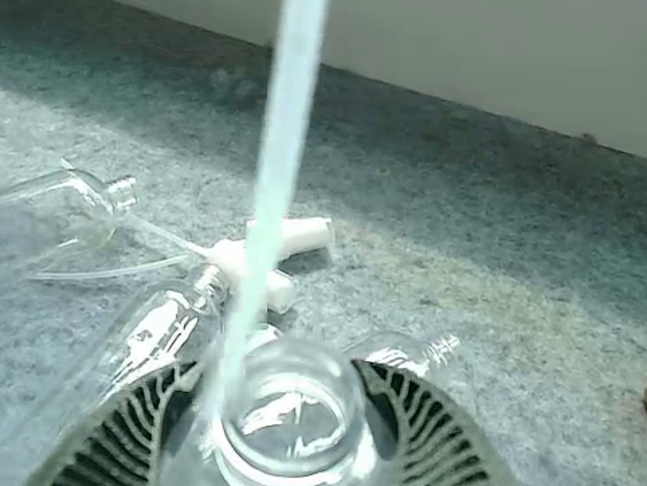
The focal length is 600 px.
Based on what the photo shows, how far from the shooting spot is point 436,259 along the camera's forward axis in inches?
12.72

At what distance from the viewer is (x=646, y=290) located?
0.322 m

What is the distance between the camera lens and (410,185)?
1.221ft

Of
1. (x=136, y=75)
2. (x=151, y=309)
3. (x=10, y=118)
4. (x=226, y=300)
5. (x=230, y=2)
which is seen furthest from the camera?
(x=230, y=2)

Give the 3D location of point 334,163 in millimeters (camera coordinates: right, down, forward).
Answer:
(7, -50, 382)

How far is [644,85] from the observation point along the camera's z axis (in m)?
0.402

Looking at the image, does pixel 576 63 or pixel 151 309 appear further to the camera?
pixel 576 63

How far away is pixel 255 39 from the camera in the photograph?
1.640ft

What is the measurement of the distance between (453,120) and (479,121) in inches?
0.77

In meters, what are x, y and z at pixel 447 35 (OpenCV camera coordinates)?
(0.088, -0.147, 0.435)

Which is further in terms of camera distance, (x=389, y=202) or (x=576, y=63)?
(x=576, y=63)

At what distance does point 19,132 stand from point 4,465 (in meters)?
0.229

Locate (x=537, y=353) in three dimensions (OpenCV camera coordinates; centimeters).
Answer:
(9.8, 5.1, 28.1)

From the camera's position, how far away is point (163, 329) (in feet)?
0.750

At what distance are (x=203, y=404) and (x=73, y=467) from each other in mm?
30

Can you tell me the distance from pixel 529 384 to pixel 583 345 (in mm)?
41

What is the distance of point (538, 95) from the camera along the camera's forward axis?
434mm

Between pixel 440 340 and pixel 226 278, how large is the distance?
102 mm

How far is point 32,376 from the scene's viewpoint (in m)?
0.241

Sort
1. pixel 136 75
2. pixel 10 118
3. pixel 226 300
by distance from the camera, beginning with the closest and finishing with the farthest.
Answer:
pixel 226 300 → pixel 10 118 → pixel 136 75

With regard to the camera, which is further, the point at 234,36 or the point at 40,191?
the point at 234,36

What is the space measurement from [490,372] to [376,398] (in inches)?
6.82

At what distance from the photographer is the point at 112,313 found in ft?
0.888
